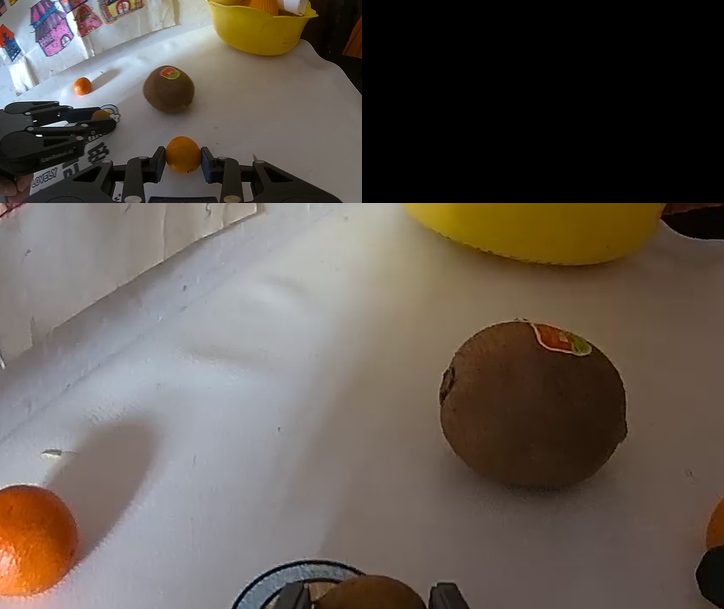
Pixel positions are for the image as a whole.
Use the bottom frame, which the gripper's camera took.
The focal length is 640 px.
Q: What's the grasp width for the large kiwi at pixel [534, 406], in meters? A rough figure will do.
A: It measures about 0.06 meters.
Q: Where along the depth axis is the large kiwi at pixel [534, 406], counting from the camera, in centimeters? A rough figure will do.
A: Roughly 19 centimeters from the viewpoint.
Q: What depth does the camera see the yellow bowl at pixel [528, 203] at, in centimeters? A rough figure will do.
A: I'd estimate 30 centimeters.
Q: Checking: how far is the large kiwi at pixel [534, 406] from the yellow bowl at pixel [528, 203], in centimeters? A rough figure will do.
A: I'd say 16 centimeters.
